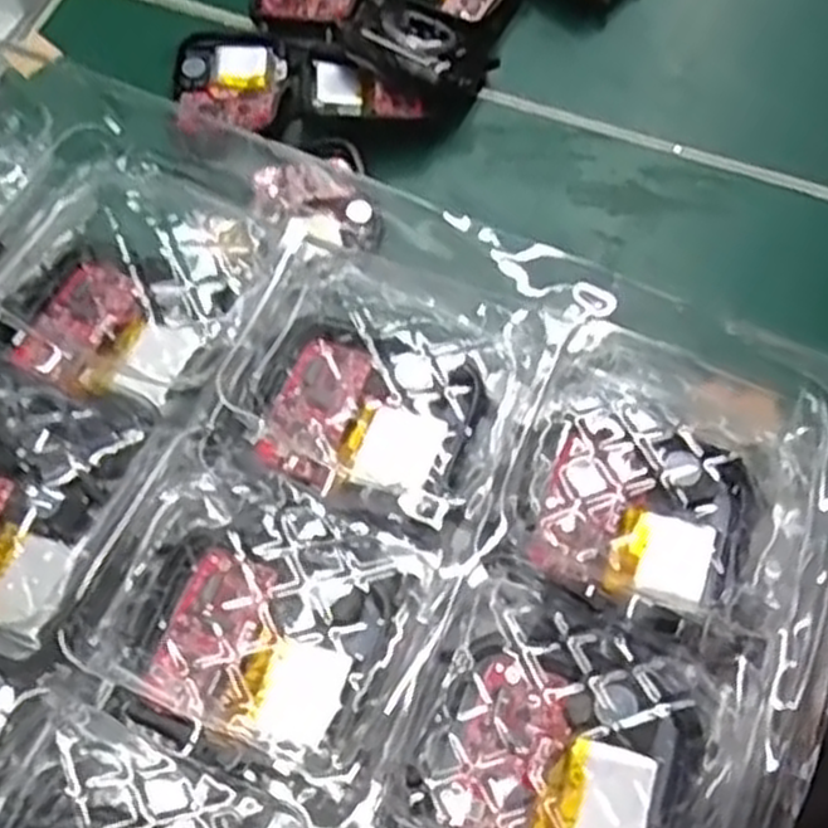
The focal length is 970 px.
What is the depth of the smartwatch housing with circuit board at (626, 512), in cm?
17.6
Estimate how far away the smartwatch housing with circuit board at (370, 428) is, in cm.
18.5
